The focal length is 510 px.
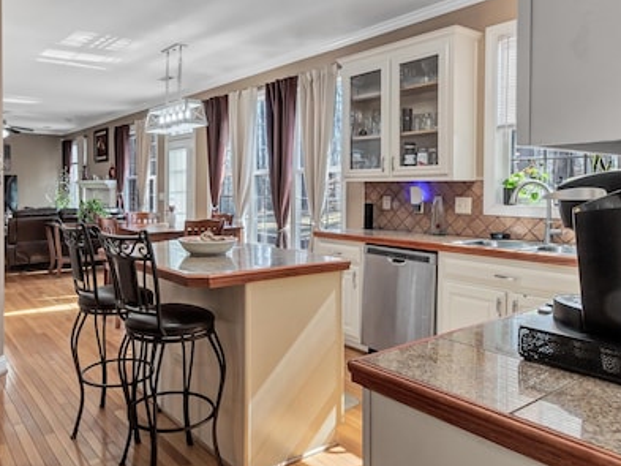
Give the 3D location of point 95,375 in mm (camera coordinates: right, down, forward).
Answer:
(-1518, 1007, 3486)

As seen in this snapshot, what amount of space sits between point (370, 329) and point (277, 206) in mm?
1904

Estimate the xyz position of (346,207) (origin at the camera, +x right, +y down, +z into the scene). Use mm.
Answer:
(321, -243, 4927)

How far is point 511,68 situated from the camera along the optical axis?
374cm

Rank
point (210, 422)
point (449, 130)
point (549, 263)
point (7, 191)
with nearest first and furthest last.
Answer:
point (210, 422) → point (549, 263) → point (449, 130) → point (7, 191)

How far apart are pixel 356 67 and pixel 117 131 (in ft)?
19.3

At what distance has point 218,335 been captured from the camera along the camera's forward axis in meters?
2.46

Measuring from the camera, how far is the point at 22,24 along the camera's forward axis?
13.4ft

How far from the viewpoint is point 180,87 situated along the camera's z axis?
256 inches

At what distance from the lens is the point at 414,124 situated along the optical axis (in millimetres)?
4071

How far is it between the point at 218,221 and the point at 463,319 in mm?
2492

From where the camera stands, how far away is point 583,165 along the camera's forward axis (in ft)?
11.7

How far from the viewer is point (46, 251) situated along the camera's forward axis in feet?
24.4

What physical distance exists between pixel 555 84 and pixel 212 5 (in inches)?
135

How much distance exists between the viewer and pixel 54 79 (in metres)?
6.10

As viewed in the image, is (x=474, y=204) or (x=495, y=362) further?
(x=474, y=204)

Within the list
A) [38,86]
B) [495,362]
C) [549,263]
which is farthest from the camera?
[38,86]

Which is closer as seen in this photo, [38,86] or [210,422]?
[210,422]

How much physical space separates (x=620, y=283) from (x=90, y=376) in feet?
10.9

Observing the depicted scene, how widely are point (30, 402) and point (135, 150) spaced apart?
610 cm

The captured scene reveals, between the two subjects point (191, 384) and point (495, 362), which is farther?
point (191, 384)

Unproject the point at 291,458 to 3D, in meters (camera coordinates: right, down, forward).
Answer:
(-0.10, 1.08, 2.53)

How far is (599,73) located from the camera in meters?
0.88
